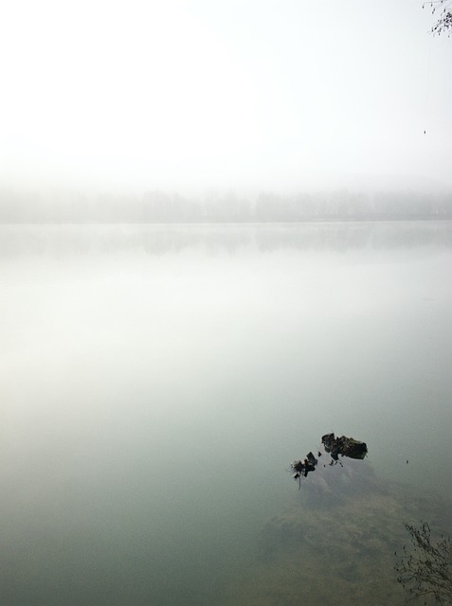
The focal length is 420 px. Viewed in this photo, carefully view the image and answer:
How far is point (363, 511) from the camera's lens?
636 cm

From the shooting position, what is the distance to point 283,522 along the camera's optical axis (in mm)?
6227

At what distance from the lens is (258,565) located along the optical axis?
17.9 ft

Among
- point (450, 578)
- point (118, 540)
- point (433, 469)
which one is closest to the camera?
point (450, 578)

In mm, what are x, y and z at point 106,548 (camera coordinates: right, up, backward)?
(-1675, -3449, -5863)

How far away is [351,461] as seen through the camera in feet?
25.4

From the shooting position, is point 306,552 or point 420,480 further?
point 420,480

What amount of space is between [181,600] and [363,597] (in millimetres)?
2152

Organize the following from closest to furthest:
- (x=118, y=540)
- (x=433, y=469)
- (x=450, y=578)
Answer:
(x=450, y=578) → (x=118, y=540) → (x=433, y=469)

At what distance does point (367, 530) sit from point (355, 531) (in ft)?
0.55

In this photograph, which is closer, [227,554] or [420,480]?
[227,554]

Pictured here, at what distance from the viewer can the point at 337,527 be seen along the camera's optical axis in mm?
6062

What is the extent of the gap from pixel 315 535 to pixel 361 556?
667mm

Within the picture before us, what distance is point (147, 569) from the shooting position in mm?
5492

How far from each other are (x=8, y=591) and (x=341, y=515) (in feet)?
15.1

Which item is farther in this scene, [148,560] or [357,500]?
[357,500]

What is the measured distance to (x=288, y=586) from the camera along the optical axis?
5094 mm

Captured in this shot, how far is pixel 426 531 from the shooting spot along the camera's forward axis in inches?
228

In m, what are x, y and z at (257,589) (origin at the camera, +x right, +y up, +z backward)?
(0.38, -3.48, -5.07)

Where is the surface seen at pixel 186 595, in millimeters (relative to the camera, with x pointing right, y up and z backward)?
(-485, -3562, -5094)

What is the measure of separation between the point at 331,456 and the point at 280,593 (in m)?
3.27

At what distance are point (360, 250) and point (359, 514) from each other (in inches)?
2278

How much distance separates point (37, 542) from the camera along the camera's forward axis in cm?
598
